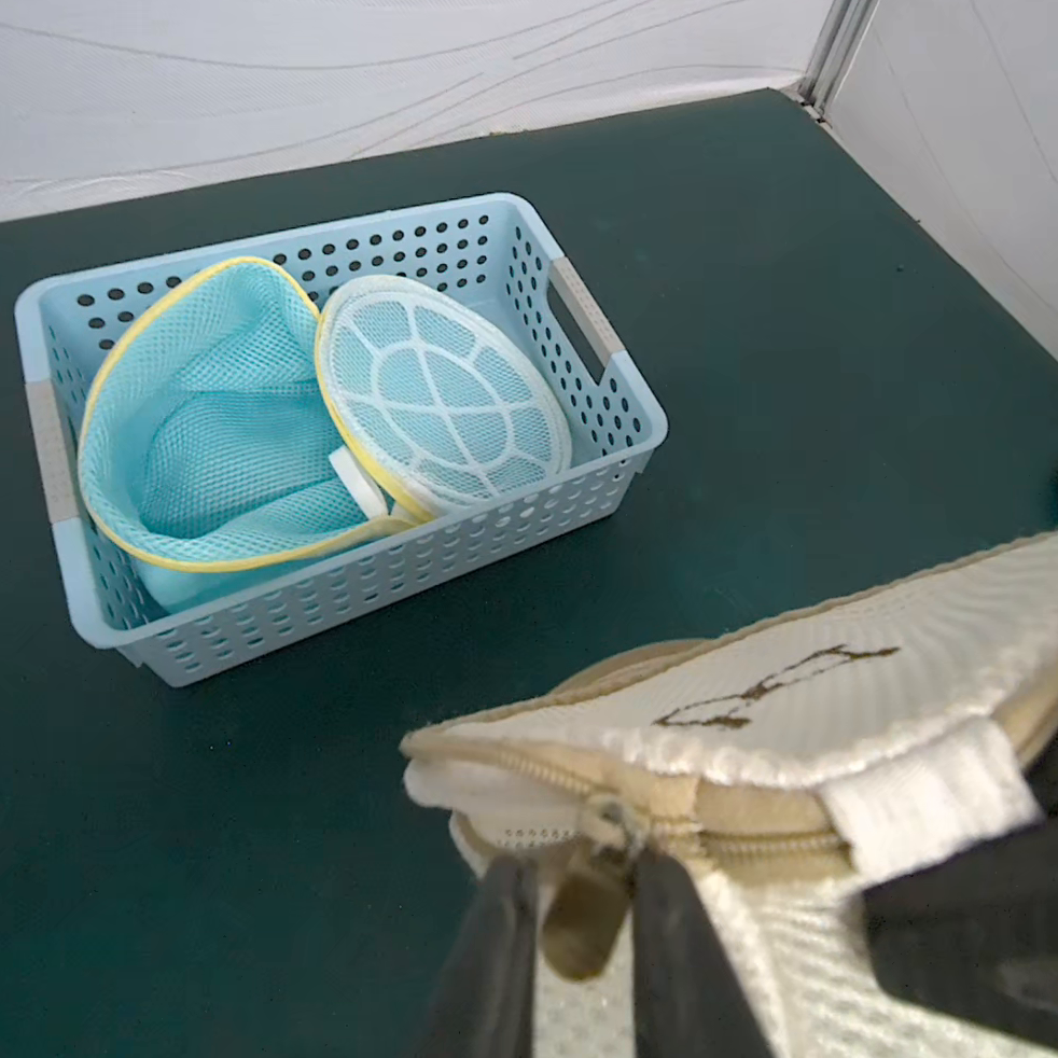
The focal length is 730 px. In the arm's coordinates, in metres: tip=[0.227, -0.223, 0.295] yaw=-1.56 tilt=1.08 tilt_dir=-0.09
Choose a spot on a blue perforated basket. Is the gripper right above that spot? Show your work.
Blue perforated basket: pixel (280, 249)
Spot straight below the gripper: (477, 985)
Error right in the picture: about -0.147 m
Error up in the picture: about 0.344 m
Picture right, in the arm's axes = (cos(yaw), sin(yaw)) = (cos(-1.56), sin(-1.56)) = (0.011, -1.000)
Picture up, in the arm's axes = (-sin(yaw), cos(yaw)) = (1.000, 0.011)
Move = error right * picture right + error up * picture up = -0.147 * (0.011, -1.000) + 0.344 * (1.000, 0.011) = (0.342, 0.151) m
New position = tip + move = (0.227, -0.223) + (0.342, 0.151) = (0.569, -0.072) m
Length of the move = sqrt(0.342^2 + 0.151^2) = 0.374 m
Lined up (within 0.02 m)? 0.374 >= 0.02, so no
